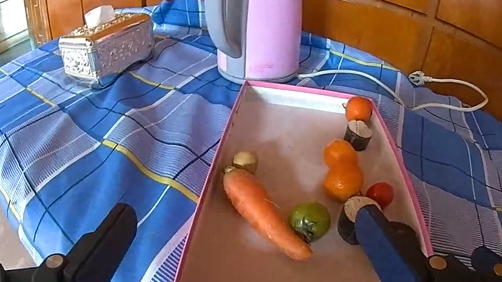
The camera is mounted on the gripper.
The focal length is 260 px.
The tomato near (310,218) or the orange near (338,153): which one is nearer the camera?
A. the tomato
B. the orange
A
Looking at the carrot, how wide is it?
A. 2.3 cm
B. 3.7 cm
A
Can you tell how far the carrot is from the camera?
A. 14.0 cm
B. 20.3 cm
C. 6.7 cm
D. 9.7 cm
B
